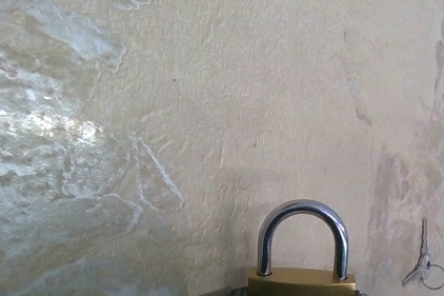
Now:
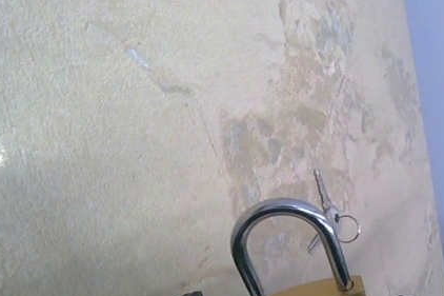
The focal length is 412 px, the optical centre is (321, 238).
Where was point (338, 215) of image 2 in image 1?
[430, 263]
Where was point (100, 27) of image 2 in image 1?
[339, 60]
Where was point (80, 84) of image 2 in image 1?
[319, 94]
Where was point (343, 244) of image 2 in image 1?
[424, 291]
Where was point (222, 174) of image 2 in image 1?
[370, 193]
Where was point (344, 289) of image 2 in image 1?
moved
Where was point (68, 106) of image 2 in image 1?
[309, 106]
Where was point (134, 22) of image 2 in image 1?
[356, 62]
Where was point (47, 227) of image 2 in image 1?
[274, 184]
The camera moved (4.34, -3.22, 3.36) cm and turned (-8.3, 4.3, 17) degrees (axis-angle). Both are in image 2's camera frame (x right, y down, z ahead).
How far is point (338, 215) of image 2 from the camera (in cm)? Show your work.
Match in image 1: (430, 263)
Lens distortion: small
With the camera's turn undone = (430, 263) rotated by (8.3, -4.3, -17) degrees = (392, 176)
Shift in x = 392 - 338 = 54 px
Pixels from centre = 392 - 321 = 71 px
Depth = (focal length * move right - pixels from centre * move ahead) / shift = (412 * 4.34 - 71 * 3.36) / 54 = (1788.08 - 238.56) / 54 = 1549.52 / 54 = 28.7 cm
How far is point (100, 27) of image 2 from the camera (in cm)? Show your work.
Match in image 1: (339, 60)
Lens distortion: small
With the camera's turn undone = (339, 60) rotated by (8.3, -4.3, -17) degrees = (242, -9)
Shift in x = 242 - 100 = 142 px
Pixels from centre = 242 - 321 = -79 px
Depth = (focal length * move right - pixels from centre * move ahead) / shift = (412 * 4.34 - (-79) * 3.36) / 142 = (1788.08 - (-265.44)) / 142 = 2053.52 / 142 = 14.5 cm
